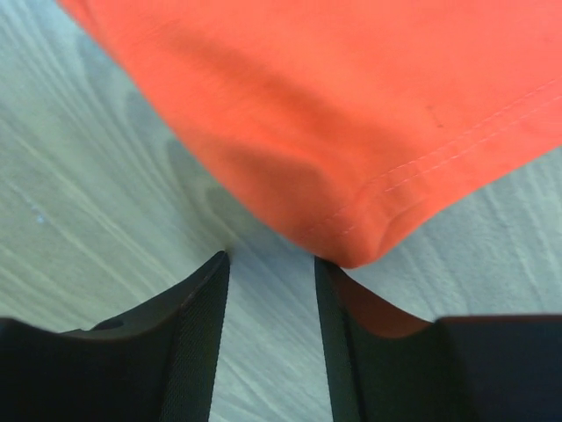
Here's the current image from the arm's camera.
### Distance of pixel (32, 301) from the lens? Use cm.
Pixel (32, 301) sits about 16.2 centimetres away.

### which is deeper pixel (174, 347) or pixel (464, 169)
I think pixel (464, 169).

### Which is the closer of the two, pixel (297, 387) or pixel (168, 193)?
Pixel (168, 193) sits closer.

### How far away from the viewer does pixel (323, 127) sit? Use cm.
I'd estimate 12.3 centimetres.

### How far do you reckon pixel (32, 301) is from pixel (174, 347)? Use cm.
My estimate is 13.2 centimetres.

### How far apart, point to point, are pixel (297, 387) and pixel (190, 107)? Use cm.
About 16.3 centimetres apart.

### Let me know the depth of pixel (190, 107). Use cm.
Approximately 11.7 centimetres.

